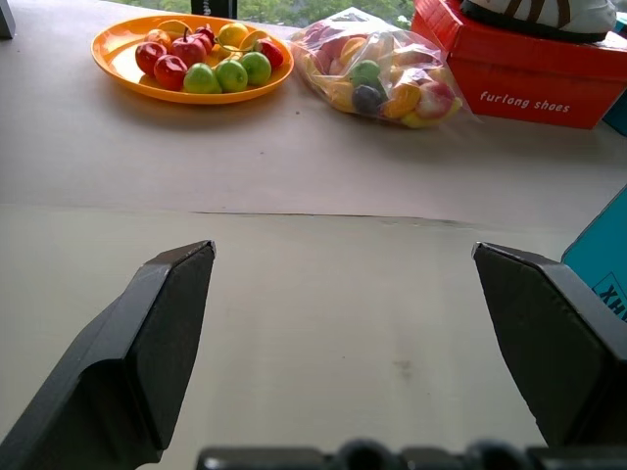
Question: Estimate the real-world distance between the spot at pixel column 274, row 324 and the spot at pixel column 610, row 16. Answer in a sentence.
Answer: The distance separating the spot at pixel column 274, row 324 and the spot at pixel column 610, row 16 is roughly 41.7cm.

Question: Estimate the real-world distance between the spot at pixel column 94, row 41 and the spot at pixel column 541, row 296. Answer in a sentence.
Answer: The distance separating the spot at pixel column 94, row 41 and the spot at pixel column 541, row 296 is roughly 42.5cm.

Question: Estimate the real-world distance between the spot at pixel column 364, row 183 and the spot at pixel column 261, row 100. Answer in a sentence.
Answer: The distance separating the spot at pixel column 364, row 183 and the spot at pixel column 261, row 100 is roughly 15.0cm.

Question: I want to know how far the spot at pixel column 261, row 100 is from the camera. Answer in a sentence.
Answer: Looking through the camera, the spot at pixel column 261, row 100 is about 37.3cm away.

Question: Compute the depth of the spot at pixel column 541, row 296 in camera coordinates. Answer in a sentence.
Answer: The spot at pixel column 541, row 296 lies at roughly 7.4cm from the camera.

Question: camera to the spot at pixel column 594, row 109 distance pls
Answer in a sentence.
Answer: From where the picture was taken, the spot at pixel column 594, row 109 is about 39.7cm away.

